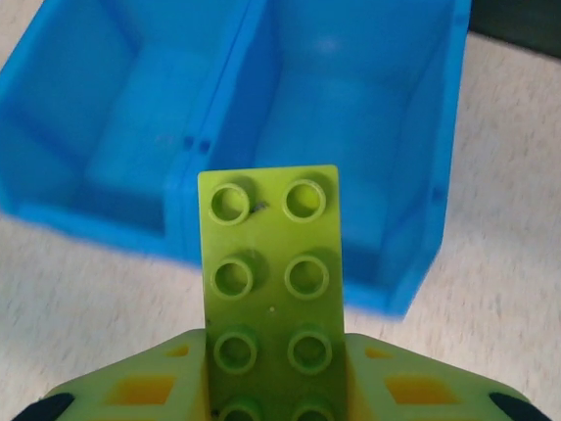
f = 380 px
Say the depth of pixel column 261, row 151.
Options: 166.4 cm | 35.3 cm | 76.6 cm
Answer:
35.3 cm
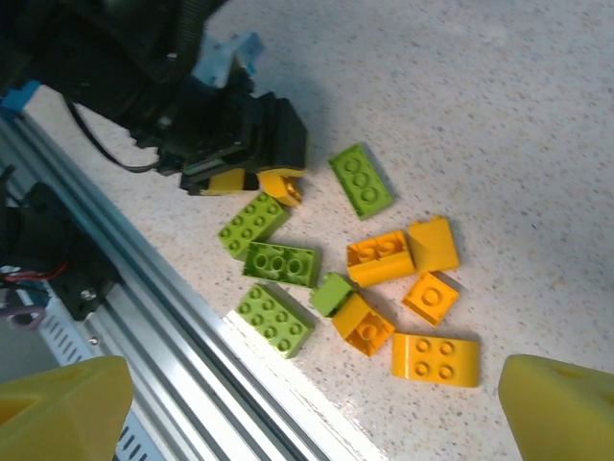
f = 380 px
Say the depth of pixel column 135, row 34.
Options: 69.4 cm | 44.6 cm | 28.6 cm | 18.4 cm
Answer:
18.4 cm
